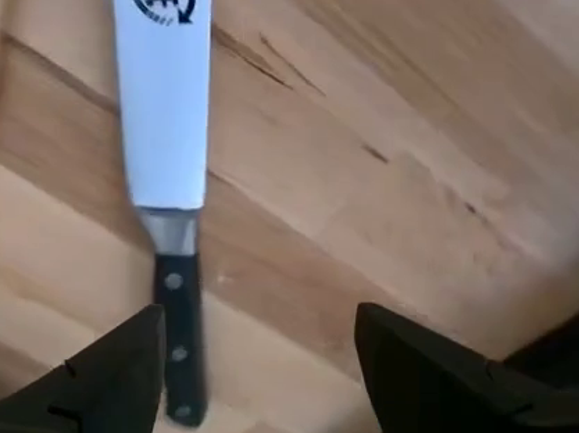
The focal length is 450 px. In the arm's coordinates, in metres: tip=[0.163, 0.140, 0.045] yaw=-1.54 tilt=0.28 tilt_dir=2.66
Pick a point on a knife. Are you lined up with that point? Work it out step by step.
Knife: pixel (163, 21)
Going straight down, the gripper lands at: (276, 206)
Error right in the picture ~ -0.034 m
Error up in the picture ~ 0.058 m
Picture right, in the arm's axes = (cos(yaw), sin(yaw)) = (cos(-1.54), sin(-1.54)) = (0.031, -1.000)
Picture up, in the arm's axes = (-sin(yaw), cos(yaw)) = (1.000, 0.031)
Move = error right * picture right + error up * picture up = -0.034 * (0.031, -1.000) + 0.058 * (1.000, 0.031) = (0.057, 0.036) m
Target = tip + move = (0.163, 0.140) + (0.057, 0.036) = (0.220, 0.176) m
Length of the move = sqrt(0.057**2 + 0.036**2) = 0.067 m
Lined up (within 0.02 m)? 0.067 >= 0.02, so no
